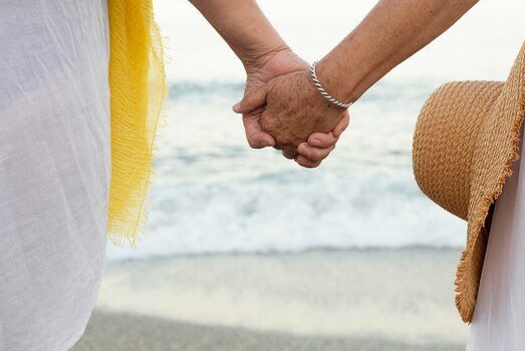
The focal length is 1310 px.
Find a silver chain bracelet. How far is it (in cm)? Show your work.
Pixel: (325, 92)
Endpoints: (310, 66), (343, 108)
Apparent size = sqrt((343 - 310)**2 + (108 - 66)**2) = 53 px
Real size ~ 6.3 cm
Distance = focal length * real size / apparent size = 1310 * 6.3 / 53 = 155.7 cm
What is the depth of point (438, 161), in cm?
141.3
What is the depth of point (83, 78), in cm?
141.4
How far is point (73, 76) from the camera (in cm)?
139.4
